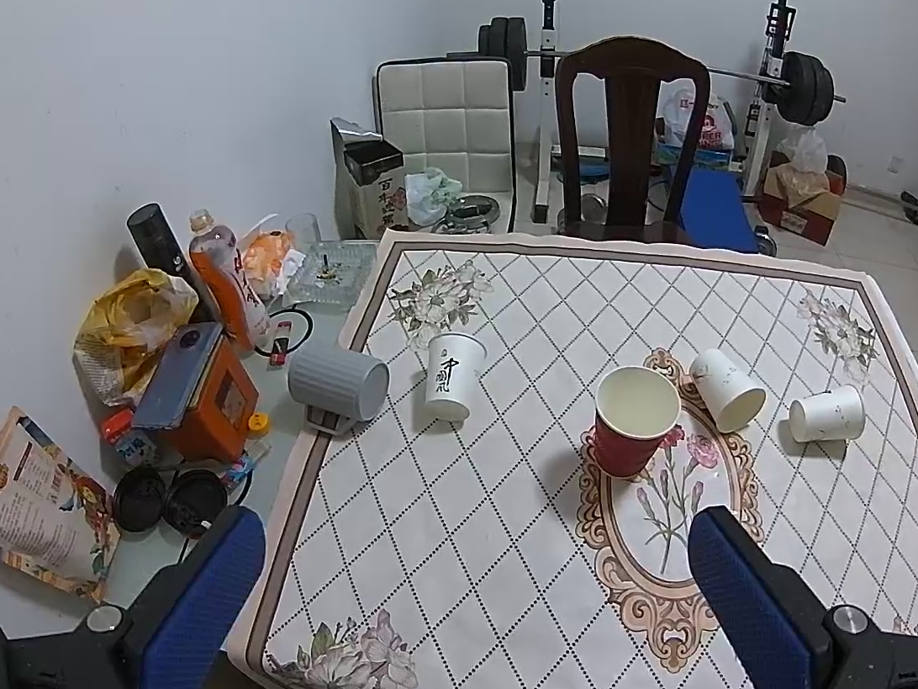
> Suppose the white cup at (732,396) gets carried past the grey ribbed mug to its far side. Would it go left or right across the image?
left
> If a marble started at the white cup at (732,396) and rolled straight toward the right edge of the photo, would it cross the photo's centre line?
no
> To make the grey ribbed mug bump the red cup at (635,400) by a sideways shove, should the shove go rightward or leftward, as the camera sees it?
rightward
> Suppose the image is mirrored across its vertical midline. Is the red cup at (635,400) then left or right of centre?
left
